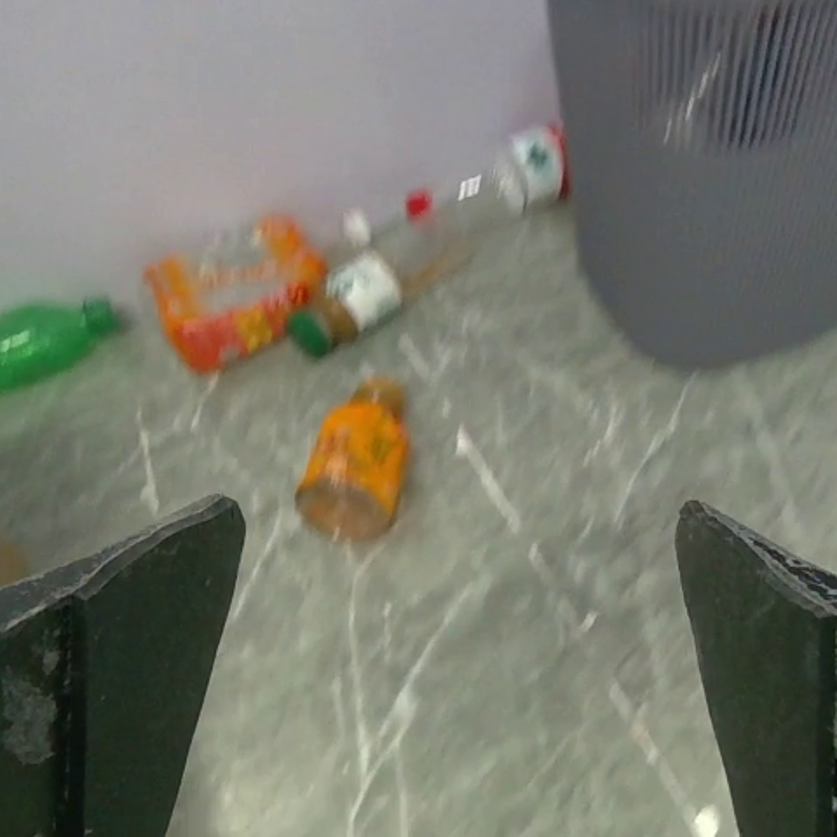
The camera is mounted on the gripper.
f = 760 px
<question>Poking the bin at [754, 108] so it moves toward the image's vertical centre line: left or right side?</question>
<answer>right</answer>
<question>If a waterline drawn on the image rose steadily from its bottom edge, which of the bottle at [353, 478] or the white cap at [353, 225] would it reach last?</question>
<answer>the white cap</answer>
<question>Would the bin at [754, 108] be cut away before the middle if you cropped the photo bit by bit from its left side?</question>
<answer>no</answer>
